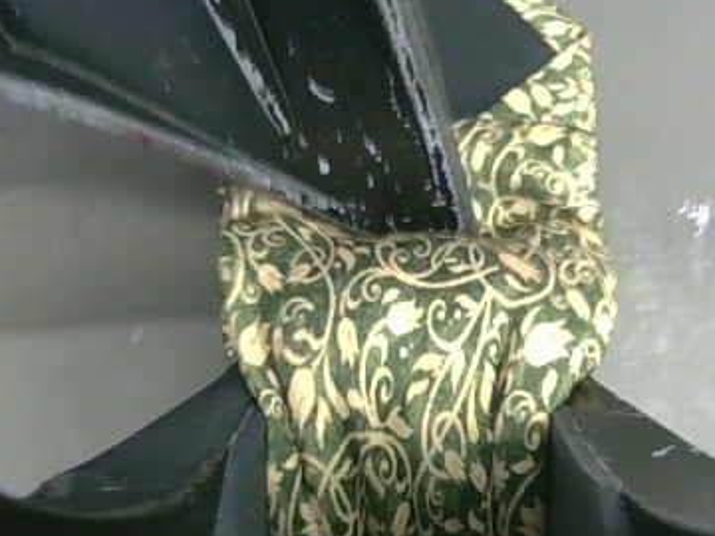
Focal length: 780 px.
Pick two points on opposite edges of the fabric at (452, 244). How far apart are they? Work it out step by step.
Physical size ~ 5.5 cm
Edge pixels: (220, 259), (601, 235)
Size in pixels = sqrt((601 - 220)**2 + (259 - 235)**2) = 382 px
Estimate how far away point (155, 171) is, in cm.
16.9
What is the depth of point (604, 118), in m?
0.17
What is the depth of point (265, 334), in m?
0.10
